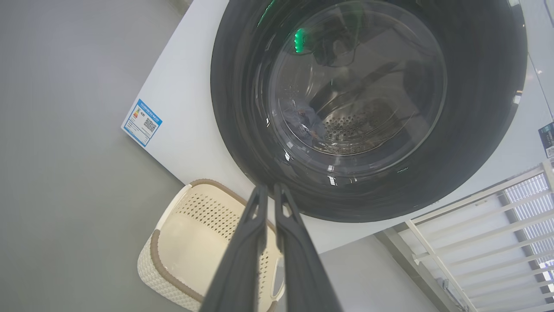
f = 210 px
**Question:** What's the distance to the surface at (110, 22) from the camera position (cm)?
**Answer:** 69.6 cm

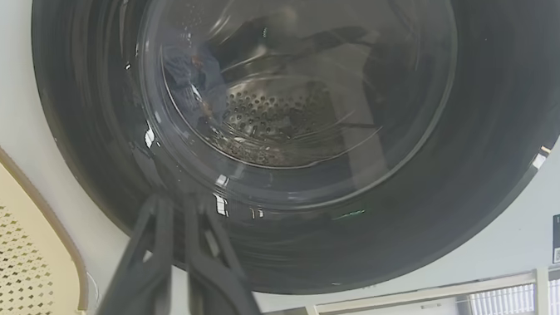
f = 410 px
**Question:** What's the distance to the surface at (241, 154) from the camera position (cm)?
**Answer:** 44.9 cm

